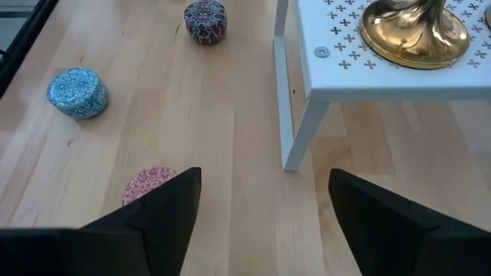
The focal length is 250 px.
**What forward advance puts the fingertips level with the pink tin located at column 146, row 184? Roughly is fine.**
11 cm.

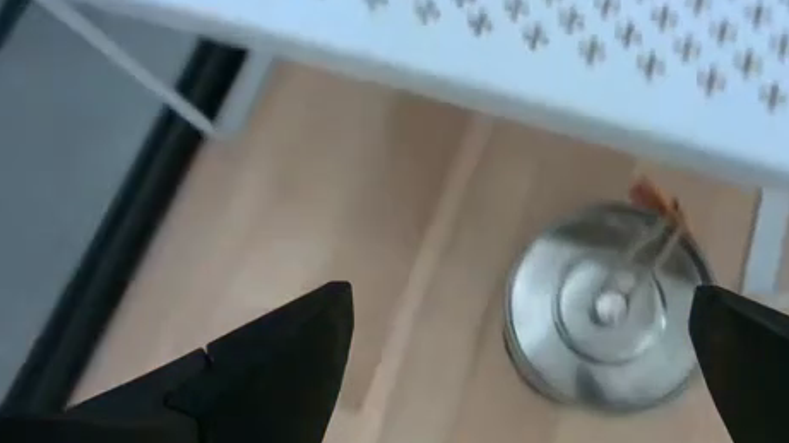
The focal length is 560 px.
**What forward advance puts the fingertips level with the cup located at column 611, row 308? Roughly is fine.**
8 cm.

